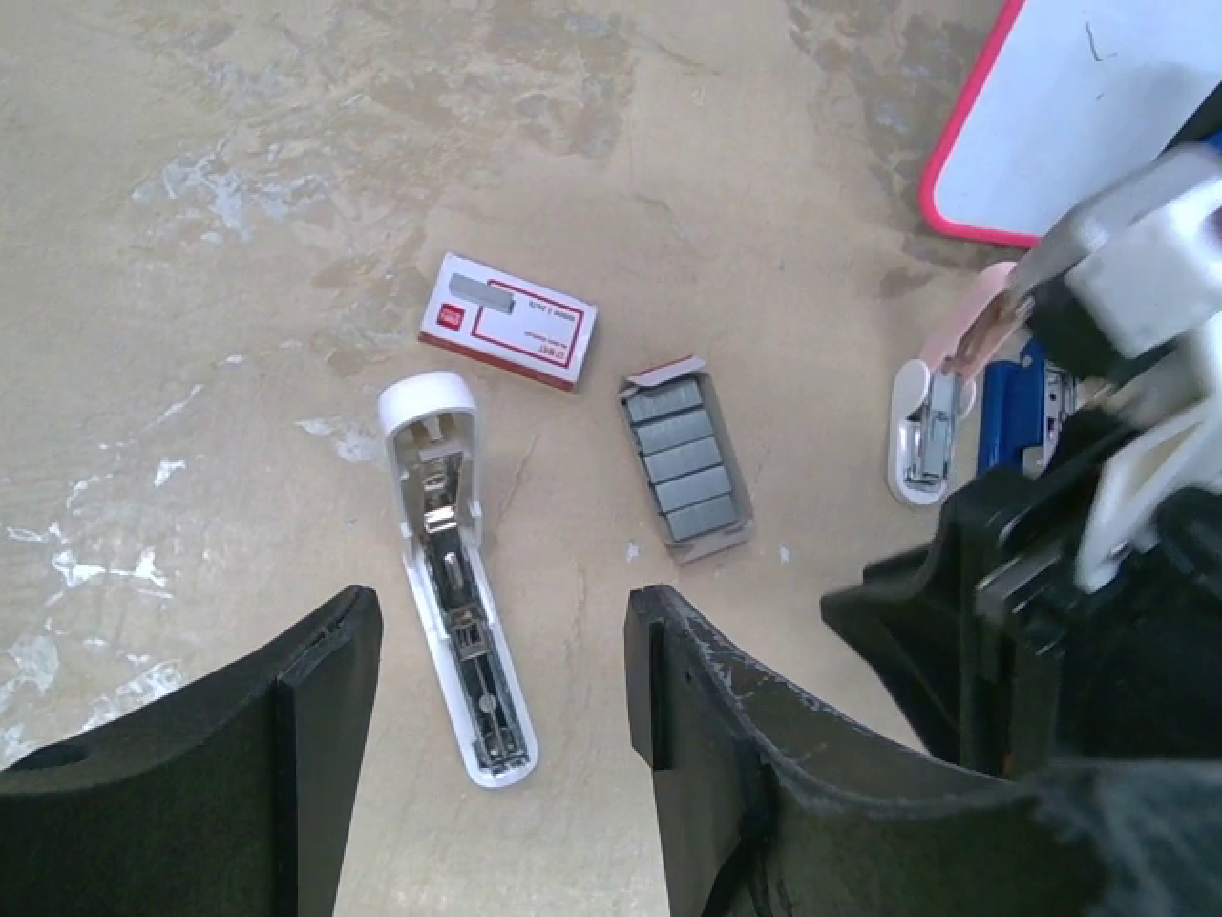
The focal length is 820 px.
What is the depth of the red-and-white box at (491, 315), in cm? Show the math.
Actual span ≈ 6.7 cm
Opposite edges: (432, 295), (586, 348)
Span in pixels = sqrt((586 - 432)^2 + (348 - 295)^2) = 163 px
Depth = focal length * actual span / span in pixels = 820 * 6.7 / 163 = 33.7 cm
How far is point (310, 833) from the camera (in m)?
0.10
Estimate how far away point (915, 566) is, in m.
0.27
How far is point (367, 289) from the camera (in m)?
0.35
